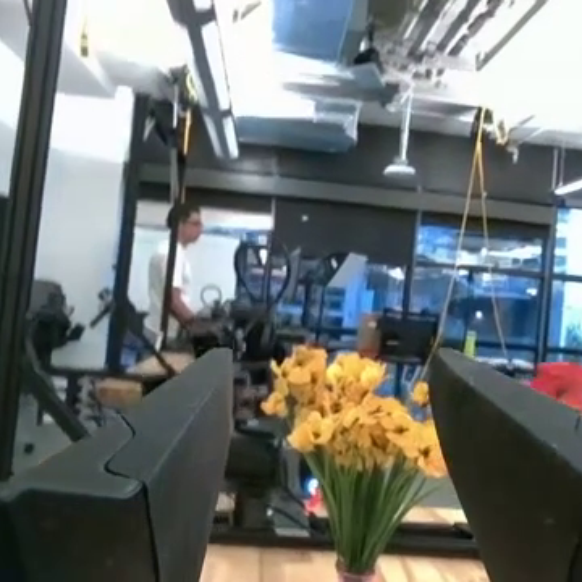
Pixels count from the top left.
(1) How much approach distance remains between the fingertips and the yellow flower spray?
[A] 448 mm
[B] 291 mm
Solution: [B]
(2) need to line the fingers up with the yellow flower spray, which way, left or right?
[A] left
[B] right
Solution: [B]
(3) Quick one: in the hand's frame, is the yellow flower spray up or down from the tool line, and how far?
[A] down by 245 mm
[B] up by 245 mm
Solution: [A]
